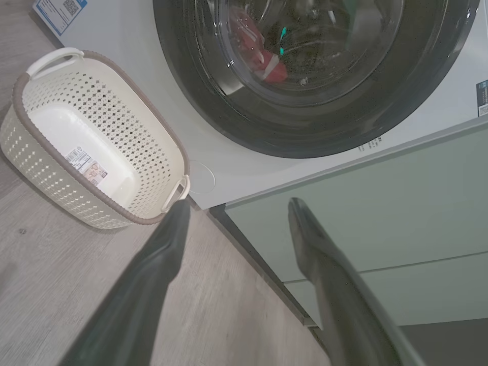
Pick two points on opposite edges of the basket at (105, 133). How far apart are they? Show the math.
True span ~ 27.3 cm
Edge pixels: (43, 192), (145, 96)
Span in pixels = sqrt((145 - 43)**2 + (192 - 96)**2) = 140 px
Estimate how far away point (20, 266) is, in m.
0.39
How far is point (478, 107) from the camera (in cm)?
45.6
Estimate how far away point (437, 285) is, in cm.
83.6
